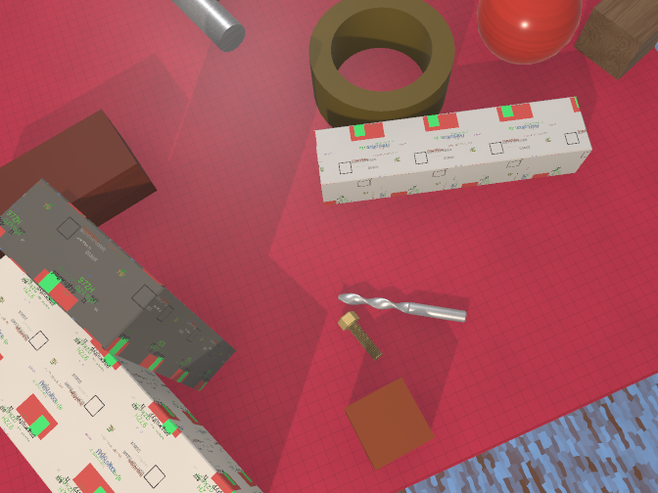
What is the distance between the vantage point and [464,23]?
0.511 m

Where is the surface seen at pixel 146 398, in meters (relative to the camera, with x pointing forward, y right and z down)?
(0.342, -0.104, 0.087)

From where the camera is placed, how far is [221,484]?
1.065 feet

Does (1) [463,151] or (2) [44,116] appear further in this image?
(2) [44,116]

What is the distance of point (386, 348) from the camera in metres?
0.421

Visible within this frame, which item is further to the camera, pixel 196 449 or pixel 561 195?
pixel 561 195

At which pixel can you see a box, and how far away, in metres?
[451,151], 0.428 metres

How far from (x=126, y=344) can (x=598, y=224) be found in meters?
0.343

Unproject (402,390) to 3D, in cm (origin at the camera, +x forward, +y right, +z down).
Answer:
(37.1, 4.6, 8.9)

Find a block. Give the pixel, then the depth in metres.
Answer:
(389, 424), 0.365 metres

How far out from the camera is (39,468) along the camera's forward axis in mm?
332

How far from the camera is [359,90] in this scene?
0.437 meters

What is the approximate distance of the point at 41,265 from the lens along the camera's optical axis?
277 mm

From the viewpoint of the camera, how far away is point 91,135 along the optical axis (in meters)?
0.439

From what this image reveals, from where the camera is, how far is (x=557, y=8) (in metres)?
0.432

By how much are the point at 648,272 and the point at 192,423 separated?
13.17 inches

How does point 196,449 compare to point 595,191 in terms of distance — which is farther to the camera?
point 595,191

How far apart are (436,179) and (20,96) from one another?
1.161 feet

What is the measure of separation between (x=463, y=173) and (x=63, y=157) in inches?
11.39
